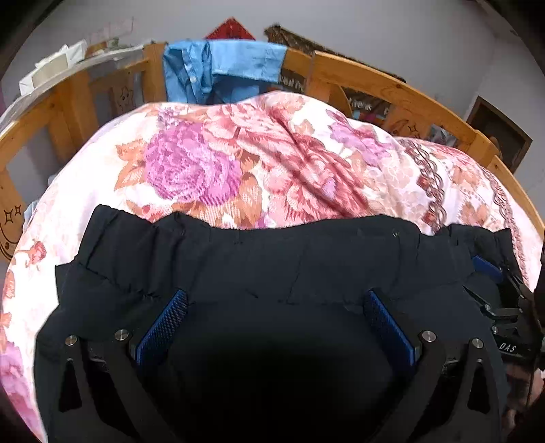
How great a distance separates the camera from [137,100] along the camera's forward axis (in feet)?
1.717

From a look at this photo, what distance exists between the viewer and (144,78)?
19.92 inches

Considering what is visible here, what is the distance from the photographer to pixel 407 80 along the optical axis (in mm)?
1379

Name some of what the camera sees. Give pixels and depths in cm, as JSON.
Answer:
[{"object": "puffy black jacket", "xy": [273, 273], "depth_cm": 13.3}, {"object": "blue shirt", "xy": [218, 72], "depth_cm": 52.1}, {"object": "wooden rail", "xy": [392, 85], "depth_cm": 28.2}]

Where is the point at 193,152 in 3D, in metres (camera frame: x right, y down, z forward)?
(-0.096, -0.089, 0.221)

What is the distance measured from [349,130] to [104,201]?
30.4cm

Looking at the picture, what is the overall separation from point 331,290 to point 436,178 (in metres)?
0.232

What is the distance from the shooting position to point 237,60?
1.691 feet

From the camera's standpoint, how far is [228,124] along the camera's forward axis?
248 millimetres

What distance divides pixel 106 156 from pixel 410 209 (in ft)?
1.246

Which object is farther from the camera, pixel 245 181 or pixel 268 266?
pixel 245 181

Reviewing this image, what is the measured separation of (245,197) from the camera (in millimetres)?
208

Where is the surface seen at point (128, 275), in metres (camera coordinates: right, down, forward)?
(-0.098, 0.032, 0.113)

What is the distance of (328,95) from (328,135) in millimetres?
147

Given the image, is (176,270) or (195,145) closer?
(176,270)

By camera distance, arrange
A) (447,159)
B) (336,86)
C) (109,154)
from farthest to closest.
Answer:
(336,86) > (447,159) > (109,154)

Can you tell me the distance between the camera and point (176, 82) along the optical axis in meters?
0.555

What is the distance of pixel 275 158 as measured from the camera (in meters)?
0.230
